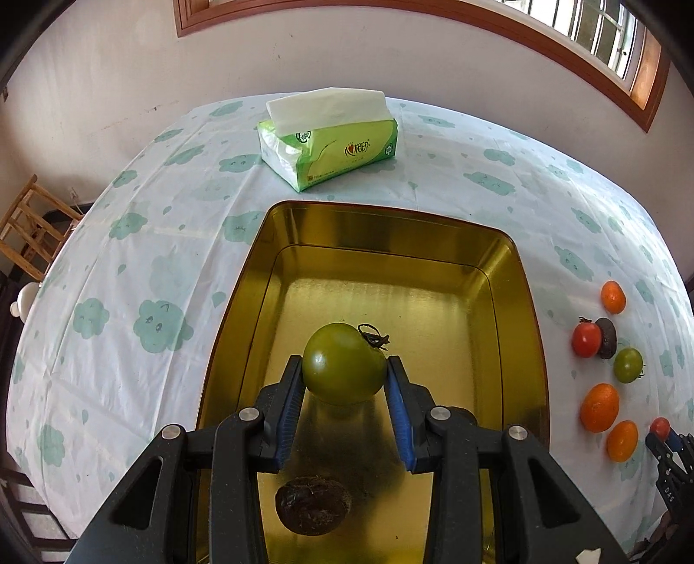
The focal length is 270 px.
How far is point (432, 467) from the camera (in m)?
0.063
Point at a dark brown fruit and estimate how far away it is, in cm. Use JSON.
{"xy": [314, 506], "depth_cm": 10.0}
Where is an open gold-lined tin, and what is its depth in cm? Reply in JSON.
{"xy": [242, 277], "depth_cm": 14.0}
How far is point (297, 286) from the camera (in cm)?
19.5
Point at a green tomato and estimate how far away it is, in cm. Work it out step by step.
Location: (343, 368)
Opposite edges: (302, 361), (387, 366)
Apparent span = √((387 - 302)² + (366 - 361)²) = 85 px
Actual span ≈ 3.6 cm
Depth = focal length × actual span / apparent span = 270 × 3.6 / 85 = 11.4 cm
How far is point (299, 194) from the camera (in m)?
0.251
